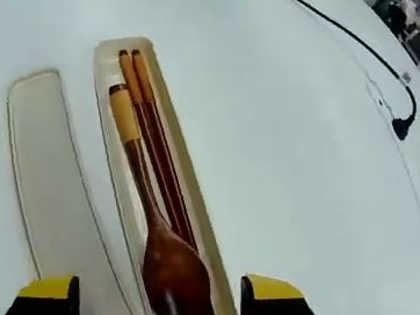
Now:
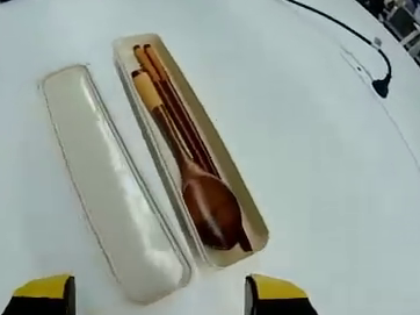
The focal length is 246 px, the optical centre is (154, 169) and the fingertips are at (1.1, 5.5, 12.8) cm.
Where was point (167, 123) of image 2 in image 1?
[141, 166]
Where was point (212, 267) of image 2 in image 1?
out of view
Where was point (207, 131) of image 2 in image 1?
[187, 176]
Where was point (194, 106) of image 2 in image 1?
[177, 141]
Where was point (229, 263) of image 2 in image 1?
out of view
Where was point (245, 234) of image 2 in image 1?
[212, 309]
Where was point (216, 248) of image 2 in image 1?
out of view
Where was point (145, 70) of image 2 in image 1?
[127, 86]
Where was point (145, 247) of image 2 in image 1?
[95, 307]
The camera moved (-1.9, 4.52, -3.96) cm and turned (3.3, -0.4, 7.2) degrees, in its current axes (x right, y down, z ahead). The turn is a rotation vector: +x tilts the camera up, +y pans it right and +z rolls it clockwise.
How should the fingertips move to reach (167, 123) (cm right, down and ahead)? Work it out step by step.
In image 1: (141, 166)
Lens distortion: small
Corrected for the turn = (141, 166) rotated by (-3.3, 0.4, -7.2) degrees = (143, 182)
Disparity in y = 182 − 123 = 59 px
Pixels from centre = 182 − 169 = 13 px
Depth = (focal length × move down − pixels from centre × move ahead) / disparity = (246 × 4.52 − 13 × (-3.96)) / 59 = (1111.92 − (-51.48)) / 59 = 1163.4 / 59 = 19.7 cm
Right of the camera = (x − centre x) × depth / focal length = (167 − 154) × 19.7 / 246 = 1.0 cm
Down from the camera = (y − centre y) × depth / focal length = (123 − 169) × 19.7 / 246 = -3.7 cm
Offset = (right, down, depth) − fingertips = (1.0, -3.7, 19.7) − (1.1, 5.5, 12.8) = (-0.1, -9.2, 6.9) cm
Would closing now pinch that exact spot? no
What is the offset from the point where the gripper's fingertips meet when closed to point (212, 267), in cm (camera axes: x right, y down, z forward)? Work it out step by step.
In image 1: out of view, so can't triangulate
Estimated depth ≈ 16.9 cm
Right of the camera ≈ 4.4 cm
Down from the camera ≈ 7.3 cm
Offset = (right, down, depth) − fingertips = (4.4, 7.3, 16.9) − (1.1, 5.5, 12.8) = (3.3, 1.8, 4.1) cm
Would closing now pinch that exact spot? no
